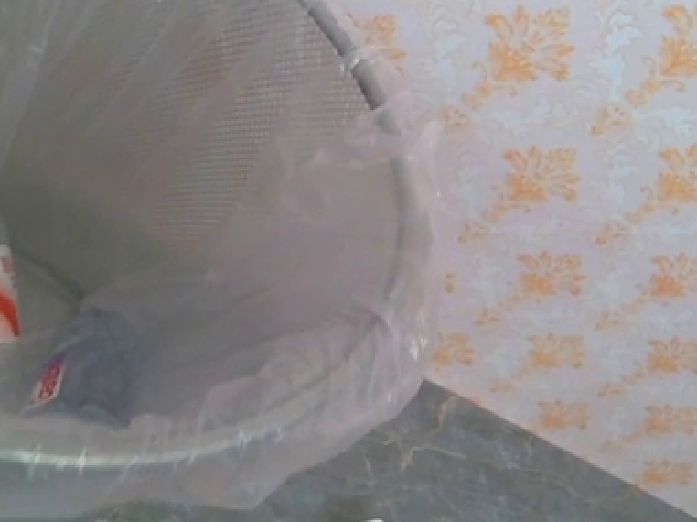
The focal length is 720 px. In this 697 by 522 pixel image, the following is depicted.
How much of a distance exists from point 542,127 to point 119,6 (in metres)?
0.256

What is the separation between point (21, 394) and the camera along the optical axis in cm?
35.6

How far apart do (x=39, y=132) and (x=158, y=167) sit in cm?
6.6

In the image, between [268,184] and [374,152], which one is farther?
[268,184]

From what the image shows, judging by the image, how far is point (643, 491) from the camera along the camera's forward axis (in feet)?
2.406

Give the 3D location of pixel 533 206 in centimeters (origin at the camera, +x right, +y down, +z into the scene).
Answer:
(12.6, -3.7, 49.7)

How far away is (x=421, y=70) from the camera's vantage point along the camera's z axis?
0.437 metres

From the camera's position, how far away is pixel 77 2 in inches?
13.13

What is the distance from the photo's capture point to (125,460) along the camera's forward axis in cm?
16.6

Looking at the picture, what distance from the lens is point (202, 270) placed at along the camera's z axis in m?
0.383

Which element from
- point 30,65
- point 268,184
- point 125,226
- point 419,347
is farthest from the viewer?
point 125,226

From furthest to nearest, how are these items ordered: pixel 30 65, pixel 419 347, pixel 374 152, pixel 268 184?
pixel 30 65 > pixel 268 184 > pixel 374 152 > pixel 419 347

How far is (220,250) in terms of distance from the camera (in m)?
0.370

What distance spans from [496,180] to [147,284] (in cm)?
23.7

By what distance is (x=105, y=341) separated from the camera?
1.338 ft

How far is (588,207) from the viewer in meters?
0.492

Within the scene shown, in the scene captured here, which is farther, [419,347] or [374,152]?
[374,152]

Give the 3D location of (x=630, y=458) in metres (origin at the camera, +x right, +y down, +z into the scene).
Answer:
(0.277, 0.195, 0.702)

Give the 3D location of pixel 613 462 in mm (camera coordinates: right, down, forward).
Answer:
(264, 200, 709)

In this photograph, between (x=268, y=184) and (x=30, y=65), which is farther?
(x=30, y=65)

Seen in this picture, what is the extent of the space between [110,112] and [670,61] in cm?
30.8

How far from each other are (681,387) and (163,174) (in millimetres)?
472

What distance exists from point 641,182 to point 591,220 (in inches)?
1.68
